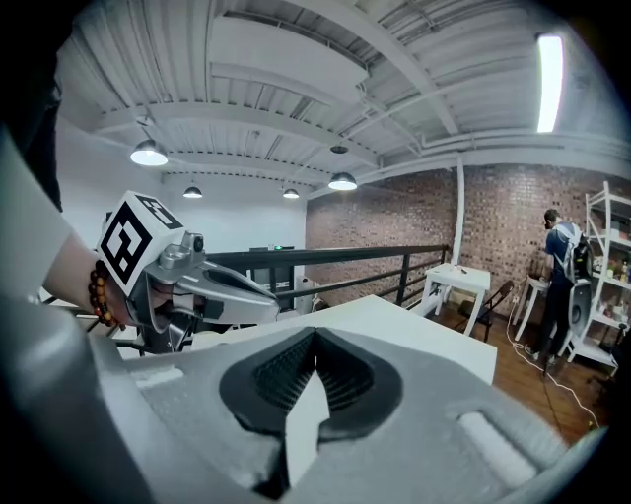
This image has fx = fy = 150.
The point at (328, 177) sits 447.4 centimeters from the camera.
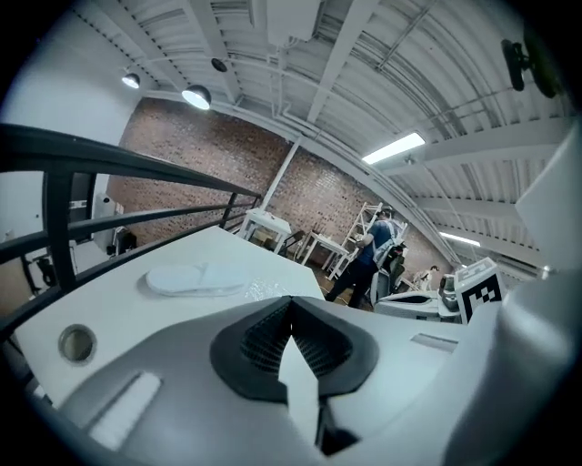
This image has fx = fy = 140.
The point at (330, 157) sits 277.8 centimeters from the camera.
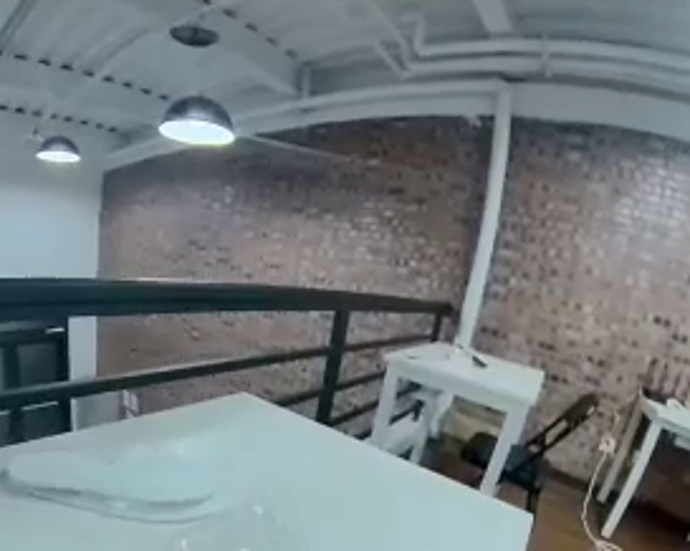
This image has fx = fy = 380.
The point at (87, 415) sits 466.9 centimeters from the camera.
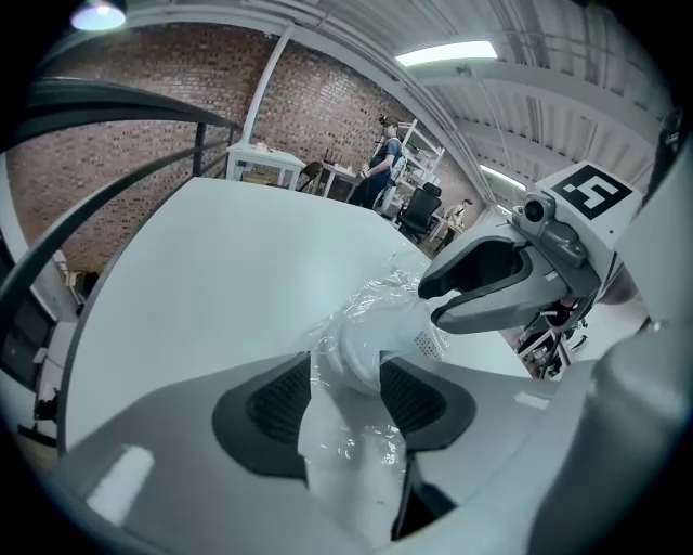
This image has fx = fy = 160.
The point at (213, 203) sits 24.4 centimeters from the camera.
